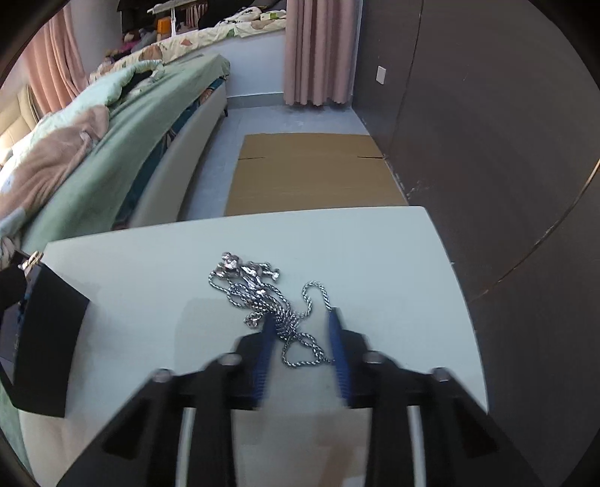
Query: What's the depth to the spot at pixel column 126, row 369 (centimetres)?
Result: Roughly 10.8 centimetres
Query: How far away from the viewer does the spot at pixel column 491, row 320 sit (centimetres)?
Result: Roughly 40.3 centimetres
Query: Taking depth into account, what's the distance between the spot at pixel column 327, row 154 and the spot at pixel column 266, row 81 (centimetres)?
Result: Roughly 79.7 centimetres
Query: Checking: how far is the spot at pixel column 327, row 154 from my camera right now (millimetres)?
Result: Roughly 985 millimetres
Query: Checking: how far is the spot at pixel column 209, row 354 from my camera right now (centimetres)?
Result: Roughly 12.0 centimetres
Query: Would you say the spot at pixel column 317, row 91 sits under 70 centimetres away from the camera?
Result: No
